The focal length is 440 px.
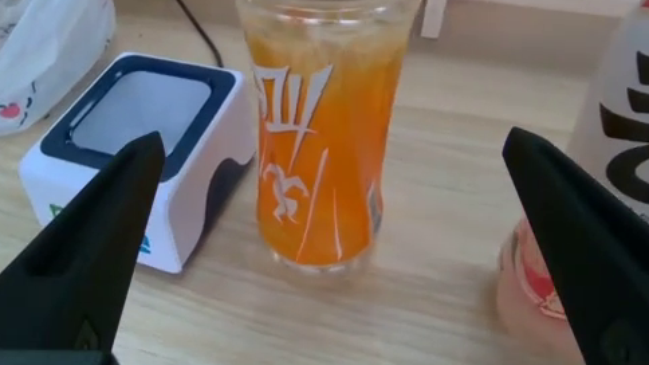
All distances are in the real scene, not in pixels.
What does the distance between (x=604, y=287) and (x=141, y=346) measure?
21.9 centimetres

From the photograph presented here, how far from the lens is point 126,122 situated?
0.25 metres

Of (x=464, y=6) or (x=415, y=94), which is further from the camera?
(x=464, y=6)

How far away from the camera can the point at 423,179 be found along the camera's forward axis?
12.30 inches

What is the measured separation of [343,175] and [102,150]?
0.14 m

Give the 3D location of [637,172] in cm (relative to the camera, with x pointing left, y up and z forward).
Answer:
(-9.6, 0.3, 13.8)

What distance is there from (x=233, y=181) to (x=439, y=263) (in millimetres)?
137

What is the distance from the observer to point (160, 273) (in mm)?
258

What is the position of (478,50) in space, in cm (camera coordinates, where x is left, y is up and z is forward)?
(-14.8, 12.9, 42.6)

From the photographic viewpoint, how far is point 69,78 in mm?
351

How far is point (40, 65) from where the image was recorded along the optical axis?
0.32 metres

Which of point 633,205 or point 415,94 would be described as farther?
point 415,94

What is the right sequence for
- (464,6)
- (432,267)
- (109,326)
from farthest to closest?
1. (464,6)
2. (432,267)
3. (109,326)

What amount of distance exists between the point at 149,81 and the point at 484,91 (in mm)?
274

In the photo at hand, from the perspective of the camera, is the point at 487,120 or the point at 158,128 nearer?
the point at 158,128

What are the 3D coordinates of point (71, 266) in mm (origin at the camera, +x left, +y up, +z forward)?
(47, -15, 79)

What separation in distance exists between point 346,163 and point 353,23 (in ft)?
0.21

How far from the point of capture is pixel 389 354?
0.759 feet

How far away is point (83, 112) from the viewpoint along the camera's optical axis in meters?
0.26

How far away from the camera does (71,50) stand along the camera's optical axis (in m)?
0.34

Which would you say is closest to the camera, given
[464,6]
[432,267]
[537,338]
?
[537,338]

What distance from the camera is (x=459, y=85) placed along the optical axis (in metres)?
0.39

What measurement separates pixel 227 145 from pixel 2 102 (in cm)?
20.0
